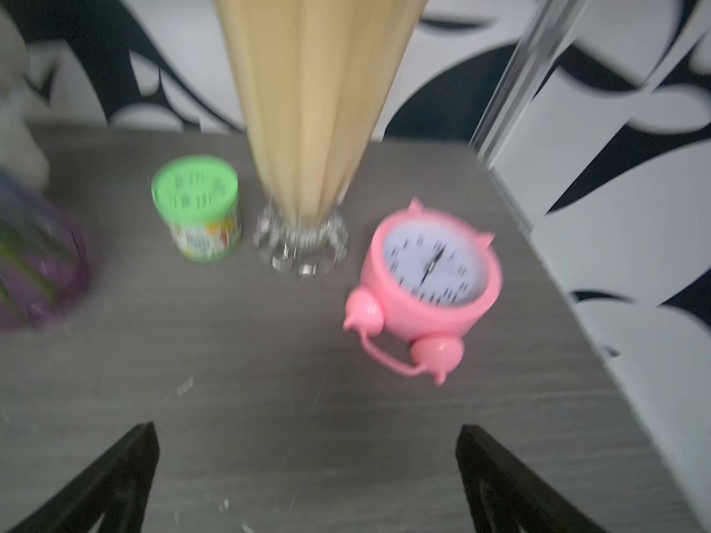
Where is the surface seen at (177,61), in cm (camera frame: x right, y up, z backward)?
(-21.4, 22.7, -33.3)

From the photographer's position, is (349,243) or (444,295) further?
(349,243)

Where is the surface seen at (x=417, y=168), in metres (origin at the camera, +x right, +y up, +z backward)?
(0.077, 0.118, -0.399)

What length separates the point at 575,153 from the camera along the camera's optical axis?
1.210ft

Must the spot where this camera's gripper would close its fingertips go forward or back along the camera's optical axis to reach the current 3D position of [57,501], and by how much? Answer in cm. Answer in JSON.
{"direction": "back", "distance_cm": 3.7}

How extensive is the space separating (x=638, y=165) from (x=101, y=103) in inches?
23.32

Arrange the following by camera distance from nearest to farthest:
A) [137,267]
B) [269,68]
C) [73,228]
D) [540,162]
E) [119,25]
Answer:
[269,68] < [73,228] < [137,267] < [119,25] < [540,162]

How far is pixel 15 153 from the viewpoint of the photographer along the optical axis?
195 millimetres

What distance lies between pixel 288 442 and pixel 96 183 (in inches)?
12.20

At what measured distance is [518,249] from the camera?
1.109ft

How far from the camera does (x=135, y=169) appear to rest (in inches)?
12.06

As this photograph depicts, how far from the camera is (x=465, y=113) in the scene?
1.510 ft

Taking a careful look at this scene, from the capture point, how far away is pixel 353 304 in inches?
9.50

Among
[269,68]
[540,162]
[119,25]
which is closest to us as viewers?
[269,68]

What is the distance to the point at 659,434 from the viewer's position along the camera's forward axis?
29.7cm

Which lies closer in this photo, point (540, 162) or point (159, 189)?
point (159, 189)

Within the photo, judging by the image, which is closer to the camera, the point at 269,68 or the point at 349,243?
the point at 269,68

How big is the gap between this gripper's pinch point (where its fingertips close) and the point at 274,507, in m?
0.115

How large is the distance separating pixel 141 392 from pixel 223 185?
15.6 cm

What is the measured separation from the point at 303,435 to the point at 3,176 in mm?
238

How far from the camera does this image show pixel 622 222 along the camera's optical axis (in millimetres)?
323

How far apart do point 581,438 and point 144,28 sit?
538mm

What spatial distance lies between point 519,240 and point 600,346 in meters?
0.130

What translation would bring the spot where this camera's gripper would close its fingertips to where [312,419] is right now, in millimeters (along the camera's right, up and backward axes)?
(-20, -46, -106)

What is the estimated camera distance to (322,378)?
0.217 meters

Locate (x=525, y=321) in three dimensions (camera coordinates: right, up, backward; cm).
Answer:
(14.8, -4.6, -28.4)

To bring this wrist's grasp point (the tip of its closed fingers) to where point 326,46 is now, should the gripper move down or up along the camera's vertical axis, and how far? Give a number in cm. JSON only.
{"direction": "up", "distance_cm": 13.9}
